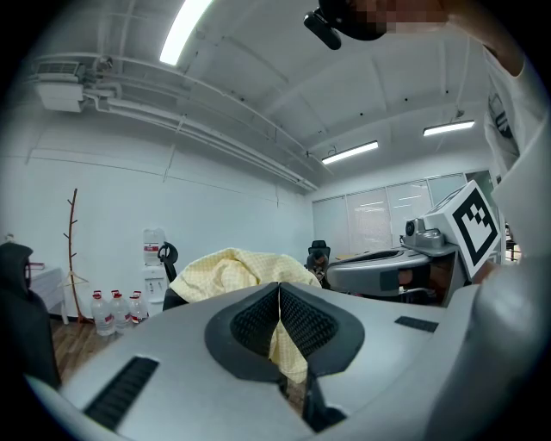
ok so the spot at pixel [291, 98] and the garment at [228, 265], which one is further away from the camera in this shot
The spot at pixel [291, 98] lies farther out.
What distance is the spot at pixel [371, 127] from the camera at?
2.04 meters from the camera.
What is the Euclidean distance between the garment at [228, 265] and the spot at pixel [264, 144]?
Around 3.31 meters.
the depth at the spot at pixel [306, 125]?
The camera is 2.58 meters from the spot at pixel [306, 125].
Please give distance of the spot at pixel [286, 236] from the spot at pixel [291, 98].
Estimated: 3.05 meters.
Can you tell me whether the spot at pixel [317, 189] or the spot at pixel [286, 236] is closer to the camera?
That would be the spot at pixel [286, 236].
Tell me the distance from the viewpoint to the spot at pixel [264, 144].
Somewhere near 2.88 meters.
